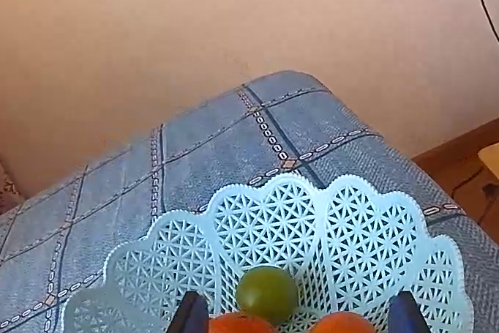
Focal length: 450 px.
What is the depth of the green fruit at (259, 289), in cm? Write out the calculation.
True size: about 3.4 cm
Opposite edges: (239, 281), (296, 304)
Apparent size = sqrt((296 - 239)^2 + (304 - 281)^2) = 61 px
Distance = focal length * true size / apparent size = 450 * 3.4 / 61 = 25.1 cm
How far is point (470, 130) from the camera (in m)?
1.439
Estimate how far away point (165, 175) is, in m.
0.445
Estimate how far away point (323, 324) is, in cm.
19.7
